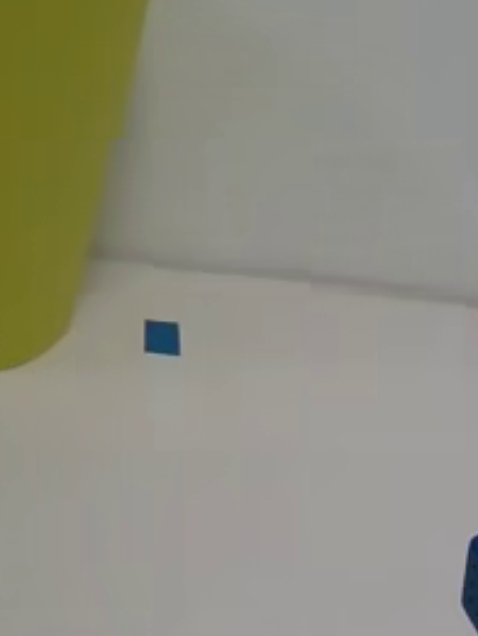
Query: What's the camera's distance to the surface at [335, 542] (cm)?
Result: roughly 38.4 centimeters
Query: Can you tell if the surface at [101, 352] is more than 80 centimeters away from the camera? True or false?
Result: false
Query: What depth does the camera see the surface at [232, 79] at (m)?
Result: roughly 0.567 meters
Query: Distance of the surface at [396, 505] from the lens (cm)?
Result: roughly 41.8 centimeters
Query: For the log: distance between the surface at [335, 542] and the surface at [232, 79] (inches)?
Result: roughly 11.6 inches
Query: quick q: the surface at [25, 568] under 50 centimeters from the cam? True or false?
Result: true
